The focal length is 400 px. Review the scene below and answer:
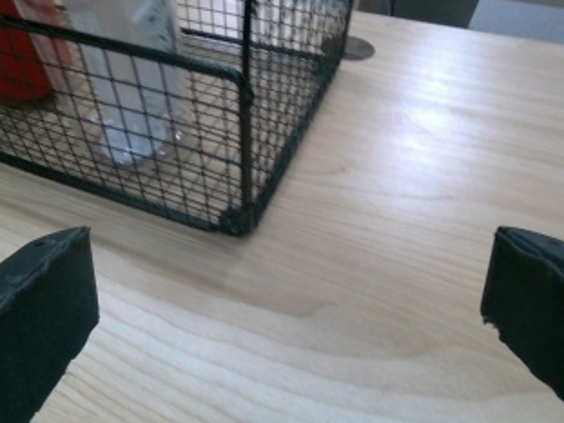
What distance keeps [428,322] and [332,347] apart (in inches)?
1.91

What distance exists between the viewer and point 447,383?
171 millimetres

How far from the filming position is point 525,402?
169 millimetres

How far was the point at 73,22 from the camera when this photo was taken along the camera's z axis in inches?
6.36

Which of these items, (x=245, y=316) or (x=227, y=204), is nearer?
(x=245, y=316)

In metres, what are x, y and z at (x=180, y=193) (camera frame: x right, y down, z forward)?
(-0.061, -0.011, 0.233)

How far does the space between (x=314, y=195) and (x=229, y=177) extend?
0.175 feet

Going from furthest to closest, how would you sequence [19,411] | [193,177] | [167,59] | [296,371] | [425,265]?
[193,177]
[425,265]
[296,371]
[167,59]
[19,411]

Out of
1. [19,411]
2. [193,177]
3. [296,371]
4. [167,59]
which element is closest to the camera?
[19,411]

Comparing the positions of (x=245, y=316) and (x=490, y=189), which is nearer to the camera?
(x=245, y=316)

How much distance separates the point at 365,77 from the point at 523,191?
0.151m

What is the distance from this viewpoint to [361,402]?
0.539ft

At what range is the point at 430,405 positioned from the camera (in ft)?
0.542

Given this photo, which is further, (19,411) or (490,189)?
(490,189)

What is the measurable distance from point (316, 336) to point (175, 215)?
0.100m

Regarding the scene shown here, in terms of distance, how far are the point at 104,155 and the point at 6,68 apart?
87mm

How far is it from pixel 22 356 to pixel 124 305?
133 millimetres

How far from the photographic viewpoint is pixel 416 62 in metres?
0.352

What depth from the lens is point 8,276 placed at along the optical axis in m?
0.061

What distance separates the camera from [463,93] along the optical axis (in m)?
0.321

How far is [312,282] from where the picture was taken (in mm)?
200

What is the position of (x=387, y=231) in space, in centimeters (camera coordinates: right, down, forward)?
(5.8, 1.1, 22.5)

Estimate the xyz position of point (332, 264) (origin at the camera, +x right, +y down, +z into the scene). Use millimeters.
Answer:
(26, 28, 208)
